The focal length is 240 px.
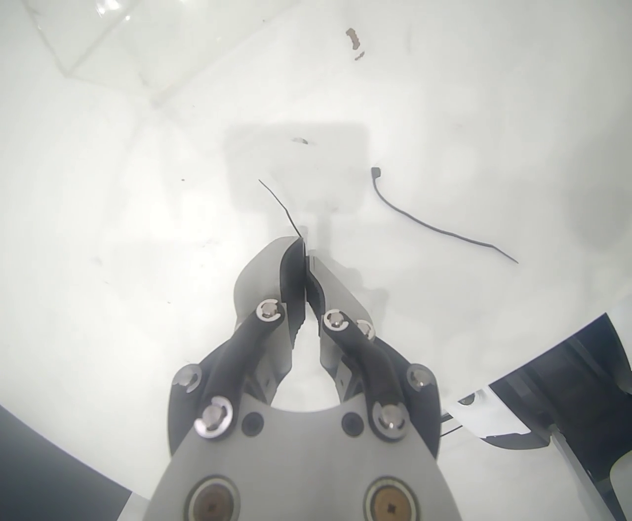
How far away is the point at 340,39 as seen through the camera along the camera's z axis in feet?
0.314

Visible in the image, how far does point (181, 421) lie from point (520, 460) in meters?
1.973

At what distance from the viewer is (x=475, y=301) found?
0.136 m

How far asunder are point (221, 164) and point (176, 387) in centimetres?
10.0

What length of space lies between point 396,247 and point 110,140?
0.534 feet

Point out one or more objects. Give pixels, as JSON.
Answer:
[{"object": "thin black strand", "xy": [291, 220]}, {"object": "clear sheet", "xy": [99, 44]}]

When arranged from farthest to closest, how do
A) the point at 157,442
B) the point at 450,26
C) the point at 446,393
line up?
the point at 157,442 > the point at 446,393 > the point at 450,26

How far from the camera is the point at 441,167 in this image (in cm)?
11.1

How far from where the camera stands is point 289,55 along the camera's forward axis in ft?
0.325

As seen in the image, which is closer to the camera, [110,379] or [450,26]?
[450,26]

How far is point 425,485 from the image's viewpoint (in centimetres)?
4.9

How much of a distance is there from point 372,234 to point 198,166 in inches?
3.82

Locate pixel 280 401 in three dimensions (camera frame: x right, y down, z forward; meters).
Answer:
(-0.021, 0.110, 0.180)

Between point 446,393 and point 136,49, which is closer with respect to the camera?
point 136,49

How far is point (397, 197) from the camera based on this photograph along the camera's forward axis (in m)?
0.118

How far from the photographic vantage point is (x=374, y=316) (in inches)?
5.72

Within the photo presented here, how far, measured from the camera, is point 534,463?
1.169 meters

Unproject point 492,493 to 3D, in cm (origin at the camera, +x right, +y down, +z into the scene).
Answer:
(116.4, 146.5, 131.1)
